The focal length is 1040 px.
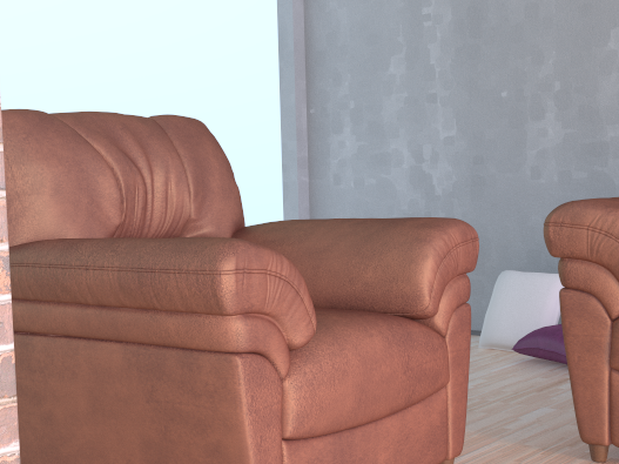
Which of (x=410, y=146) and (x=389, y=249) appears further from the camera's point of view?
(x=410, y=146)

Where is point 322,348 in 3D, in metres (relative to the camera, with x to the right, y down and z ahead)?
(0.03, 0.23, 2.08)

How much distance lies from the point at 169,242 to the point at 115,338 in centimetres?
24

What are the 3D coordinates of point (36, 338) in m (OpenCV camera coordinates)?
(-0.59, 0.23, 2.21)

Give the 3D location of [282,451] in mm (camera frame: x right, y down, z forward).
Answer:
(-52, 421, 1980)

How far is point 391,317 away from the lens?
2.34 metres

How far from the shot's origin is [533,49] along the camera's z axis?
4529mm

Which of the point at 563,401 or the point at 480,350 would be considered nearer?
the point at 563,401

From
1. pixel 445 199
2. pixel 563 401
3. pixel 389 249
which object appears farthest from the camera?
pixel 445 199

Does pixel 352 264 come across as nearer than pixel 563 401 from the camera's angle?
Yes

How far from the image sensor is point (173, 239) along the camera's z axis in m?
1.98

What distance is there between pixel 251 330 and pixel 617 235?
1.07 metres

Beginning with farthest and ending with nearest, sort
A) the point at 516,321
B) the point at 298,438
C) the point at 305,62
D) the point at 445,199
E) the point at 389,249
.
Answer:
the point at 305,62 > the point at 445,199 > the point at 516,321 > the point at 389,249 > the point at 298,438

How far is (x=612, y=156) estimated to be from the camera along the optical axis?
14.3ft

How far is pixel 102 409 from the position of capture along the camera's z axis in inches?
83.3

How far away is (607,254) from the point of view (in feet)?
8.36

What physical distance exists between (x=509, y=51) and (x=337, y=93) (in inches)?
36.4

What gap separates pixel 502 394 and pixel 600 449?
86cm

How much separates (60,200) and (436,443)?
3.39 feet

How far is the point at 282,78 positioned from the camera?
5258 millimetres

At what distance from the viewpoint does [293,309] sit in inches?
77.9

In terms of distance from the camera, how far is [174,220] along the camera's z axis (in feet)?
8.72

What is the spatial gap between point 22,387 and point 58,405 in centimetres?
12
